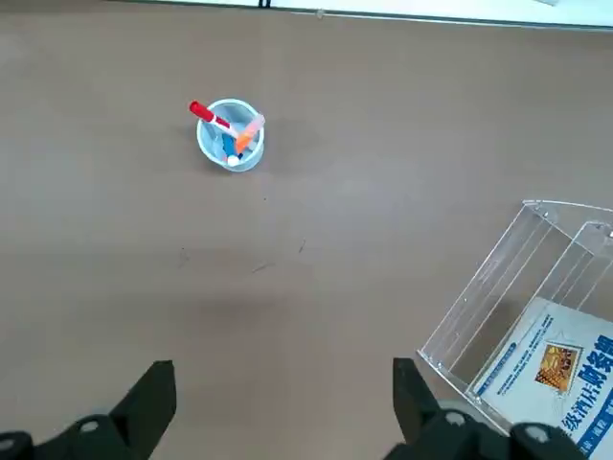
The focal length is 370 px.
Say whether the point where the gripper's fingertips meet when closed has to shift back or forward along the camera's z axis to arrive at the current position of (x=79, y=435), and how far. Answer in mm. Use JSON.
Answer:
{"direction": "back", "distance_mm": 62}

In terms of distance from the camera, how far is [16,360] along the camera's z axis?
23.25 inches

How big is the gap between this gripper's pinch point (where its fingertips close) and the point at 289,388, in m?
0.506

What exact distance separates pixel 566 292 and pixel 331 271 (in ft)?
1.332

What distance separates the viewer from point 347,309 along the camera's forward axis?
0.617 m

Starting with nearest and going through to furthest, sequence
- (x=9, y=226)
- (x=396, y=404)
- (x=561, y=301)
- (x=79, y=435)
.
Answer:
(x=79, y=435) < (x=396, y=404) < (x=9, y=226) < (x=561, y=301)

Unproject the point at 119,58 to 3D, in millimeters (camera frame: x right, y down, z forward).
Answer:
(-299, -274, 584)

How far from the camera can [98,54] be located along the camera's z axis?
58.2 cm

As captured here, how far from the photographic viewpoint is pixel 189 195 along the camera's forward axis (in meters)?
0.597

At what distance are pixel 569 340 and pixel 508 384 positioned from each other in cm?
9.9

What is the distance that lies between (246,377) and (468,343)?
1.242ft

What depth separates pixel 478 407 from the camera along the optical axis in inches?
20.52

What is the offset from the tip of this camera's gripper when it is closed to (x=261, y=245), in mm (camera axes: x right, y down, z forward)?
(-68, -31, 450)

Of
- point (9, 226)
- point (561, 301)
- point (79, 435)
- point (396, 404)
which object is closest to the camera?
point (79, 435)

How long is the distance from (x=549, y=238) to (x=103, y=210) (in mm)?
740

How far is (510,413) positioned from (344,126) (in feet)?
1.555

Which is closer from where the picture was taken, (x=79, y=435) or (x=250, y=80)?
(x=79, y=435)

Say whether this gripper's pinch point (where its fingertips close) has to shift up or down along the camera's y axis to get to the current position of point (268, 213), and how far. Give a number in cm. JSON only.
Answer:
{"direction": "up", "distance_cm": 8.4}

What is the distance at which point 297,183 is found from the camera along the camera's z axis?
605mm

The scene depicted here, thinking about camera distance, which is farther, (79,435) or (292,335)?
(292,335)

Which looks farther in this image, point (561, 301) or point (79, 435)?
point (561, 301)

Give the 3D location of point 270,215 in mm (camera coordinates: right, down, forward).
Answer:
(-60, -27, 605)

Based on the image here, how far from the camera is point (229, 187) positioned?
599mm

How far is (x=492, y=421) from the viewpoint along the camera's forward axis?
0.495m

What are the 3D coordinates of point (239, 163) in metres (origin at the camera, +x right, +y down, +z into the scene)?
(-0.090, -0.090, 0.491)

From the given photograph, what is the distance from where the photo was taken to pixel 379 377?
2.046 feet

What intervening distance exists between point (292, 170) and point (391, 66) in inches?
9.25
